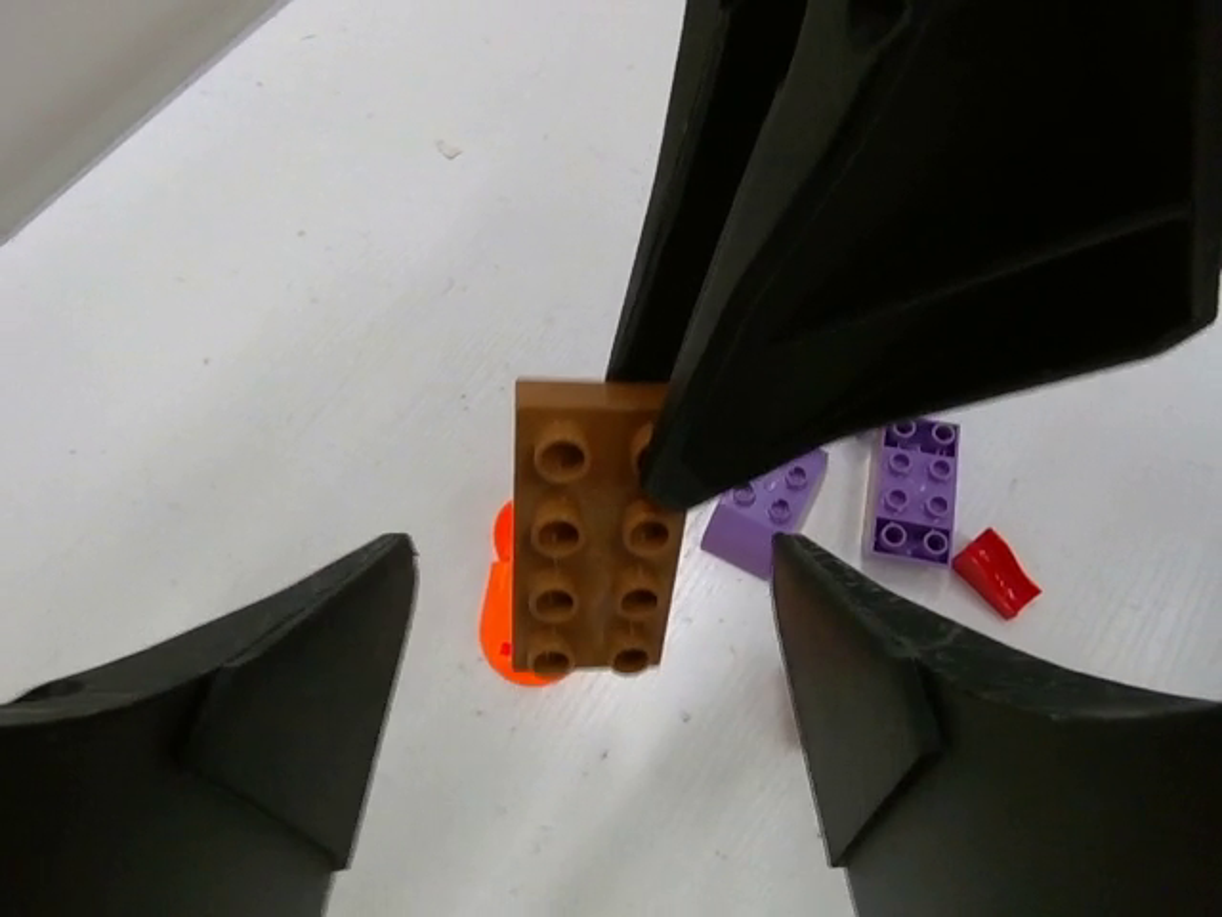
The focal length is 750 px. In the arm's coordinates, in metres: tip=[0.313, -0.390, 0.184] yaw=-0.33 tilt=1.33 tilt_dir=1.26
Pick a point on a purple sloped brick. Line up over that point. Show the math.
Purple sloped brick: at (766, 507)
Spot straight below the gripper: (587, 550)
Error right in the image ≈ 0.054 m
Error up in the image ≈ 0.065 m
Image right, in the arm's axes = (cos(yaw), sin(yaw)) = (cos(-0.33), sin(-0.33)) = (0.946, -0.324)
Image up, in the arm's axes = (-sin(yaw), cos(yaw)) = (0.324, 0.946)
Move = error right × image right + error up × image up = 0.054 × (0.946, -0.324) + 0.065 × (0.324, 0.946) = (0.072, 0.044) m
Target = tip + move = (0.313, -0.390) + (0.072, 0.044) = (0.385, -0.346) m
Distance to move = √(0.072² + 0.044²) = 0.084 m
Lined up before moving (within 0.02 m)? 0.084 ≥ 0.02, so no
